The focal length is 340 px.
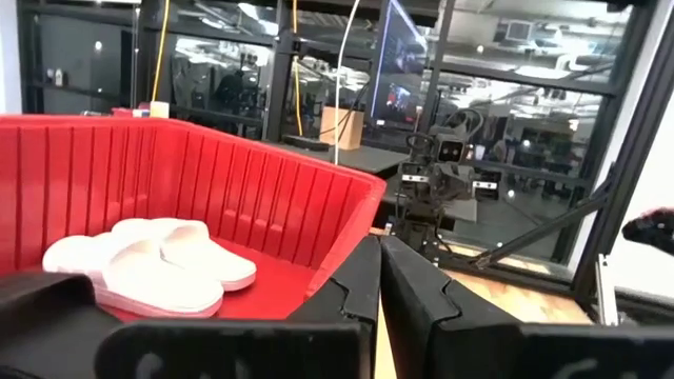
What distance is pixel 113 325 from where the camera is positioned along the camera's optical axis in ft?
1.107

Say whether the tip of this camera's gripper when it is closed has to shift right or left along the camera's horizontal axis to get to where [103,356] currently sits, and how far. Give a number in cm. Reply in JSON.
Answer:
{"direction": "left", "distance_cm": 3.5}

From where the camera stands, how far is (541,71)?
3.182m

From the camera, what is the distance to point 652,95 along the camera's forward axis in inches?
23.86

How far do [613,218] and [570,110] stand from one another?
313.3 centimetres

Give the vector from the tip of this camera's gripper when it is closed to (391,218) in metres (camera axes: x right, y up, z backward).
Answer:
(0.144, -0.058, -0.927)

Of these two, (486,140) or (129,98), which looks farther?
(129,98)

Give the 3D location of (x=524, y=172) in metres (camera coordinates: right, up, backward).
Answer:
(1.857, 0.210, -3.409)

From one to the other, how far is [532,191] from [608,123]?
871 mm

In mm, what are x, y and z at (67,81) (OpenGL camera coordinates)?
(-3508, 1436, -4342)

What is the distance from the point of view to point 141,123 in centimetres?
57.4

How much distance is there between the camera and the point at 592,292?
0.696m

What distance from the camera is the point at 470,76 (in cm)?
337.1

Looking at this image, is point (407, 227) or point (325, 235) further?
point (407, 227)

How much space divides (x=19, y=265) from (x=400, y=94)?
1103 millimetres

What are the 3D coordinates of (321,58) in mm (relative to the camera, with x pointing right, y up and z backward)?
(-70, 509, -1287)

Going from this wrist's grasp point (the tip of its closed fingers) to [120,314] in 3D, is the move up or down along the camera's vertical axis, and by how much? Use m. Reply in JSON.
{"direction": "down", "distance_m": 0.118}

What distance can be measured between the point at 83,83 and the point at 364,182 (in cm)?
516.3

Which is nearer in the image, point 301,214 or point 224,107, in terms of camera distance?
point 301,214

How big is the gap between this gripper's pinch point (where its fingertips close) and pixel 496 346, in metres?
0.073

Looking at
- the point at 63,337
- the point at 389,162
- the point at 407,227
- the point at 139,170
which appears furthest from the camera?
the point at 389,162

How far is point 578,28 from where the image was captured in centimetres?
304.6

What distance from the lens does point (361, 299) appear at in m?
0.065

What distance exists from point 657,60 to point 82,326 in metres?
0.941

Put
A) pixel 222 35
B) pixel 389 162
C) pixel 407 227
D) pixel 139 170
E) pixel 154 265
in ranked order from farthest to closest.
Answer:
pixel 222 35 > pixel 389 162 > pixel 407 227 > pixel 139 170 > pixel 154 265

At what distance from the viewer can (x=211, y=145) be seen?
0.632 m

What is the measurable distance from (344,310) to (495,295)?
2.334 ft
